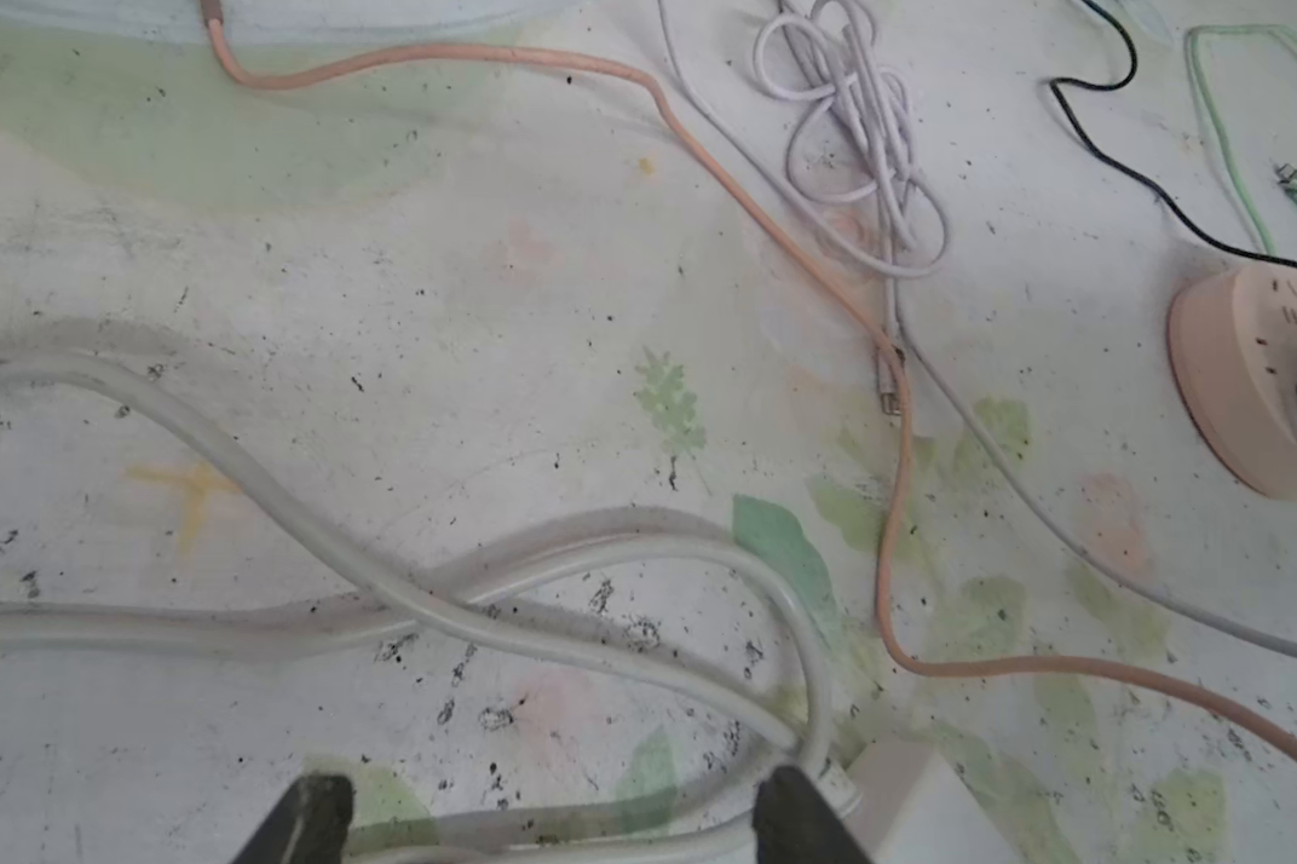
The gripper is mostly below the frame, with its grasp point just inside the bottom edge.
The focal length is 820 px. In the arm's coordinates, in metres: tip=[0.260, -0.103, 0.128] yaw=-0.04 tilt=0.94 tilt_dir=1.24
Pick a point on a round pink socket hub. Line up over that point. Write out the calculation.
Round pink socket hub: at (1243, 376)
Going straight down, the gripper lands at: (363, 787)
Offset right in the image ≈ 0.357 m
Offset up in the image ≈ 0.139 m
Image right, in the arm's axes = (cos(yaw), sin(yaw)) = (cos(-0.04), sin(-0.04)) = (0.999, -0.040)
Image up, in the arm's axes = (-sin(yaw), cos(yaw)) = (0.040, 0.999)
Move = offset right × image right + offset up × image up = 0.357 × (0.999, -0.040) + 0.139 × (0.040, 0.999) = (0.362, 0.125) m
New position = tip + move = (0.260, -0.103) + (0.362, 0.125) = (0.622, 0.022) m
Distance to move = √(0.362² + 0.125²) = 0.383 m
Lined up to begin with (within 0.02 m)? 0.383 ≥ 0.02, so no
